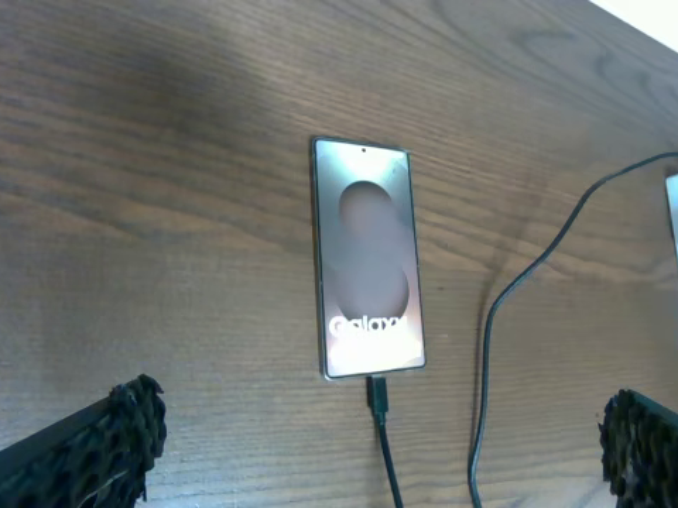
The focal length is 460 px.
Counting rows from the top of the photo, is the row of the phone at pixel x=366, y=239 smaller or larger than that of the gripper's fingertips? smaller
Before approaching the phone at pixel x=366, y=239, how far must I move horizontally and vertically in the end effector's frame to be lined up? left 1.2 cm, down 6.1 cm
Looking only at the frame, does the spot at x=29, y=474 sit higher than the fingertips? no
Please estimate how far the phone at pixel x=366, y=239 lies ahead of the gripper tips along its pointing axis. ~22.6 cm
